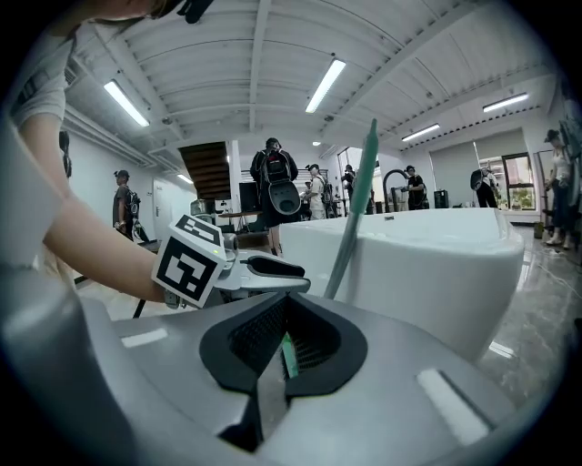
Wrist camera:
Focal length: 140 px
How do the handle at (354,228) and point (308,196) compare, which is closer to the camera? The handle at (354,228).
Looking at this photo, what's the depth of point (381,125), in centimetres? Approximately 270.8 cm.
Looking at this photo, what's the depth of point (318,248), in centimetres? Approximately 29.2 cm.
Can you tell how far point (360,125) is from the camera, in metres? Approximately 2.823 m.
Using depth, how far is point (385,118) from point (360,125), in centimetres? Approximately 65.2 cm.
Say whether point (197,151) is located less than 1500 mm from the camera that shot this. No.
